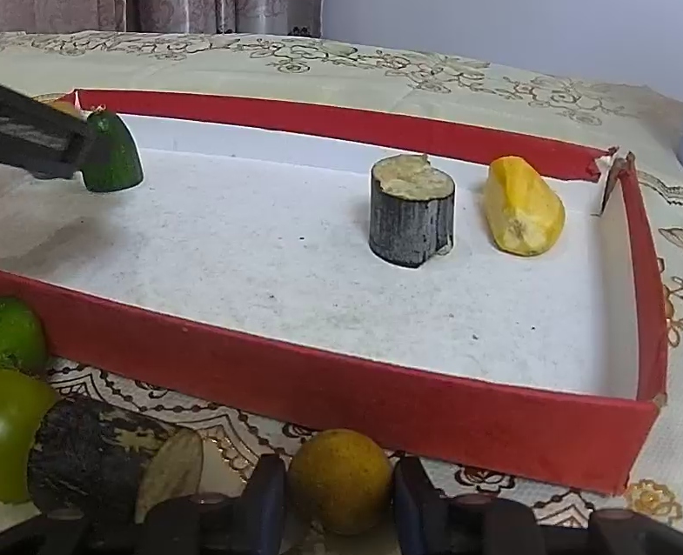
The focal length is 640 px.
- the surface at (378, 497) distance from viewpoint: 5.4 in
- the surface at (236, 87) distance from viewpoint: 18.9 in
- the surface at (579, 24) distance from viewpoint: 41.9 in
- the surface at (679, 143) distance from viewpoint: 16.7 in
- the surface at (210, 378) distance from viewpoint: 7.3 in
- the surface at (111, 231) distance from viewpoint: 11.2 in
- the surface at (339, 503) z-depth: 5.4 in
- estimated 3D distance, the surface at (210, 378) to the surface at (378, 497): 2.7 in
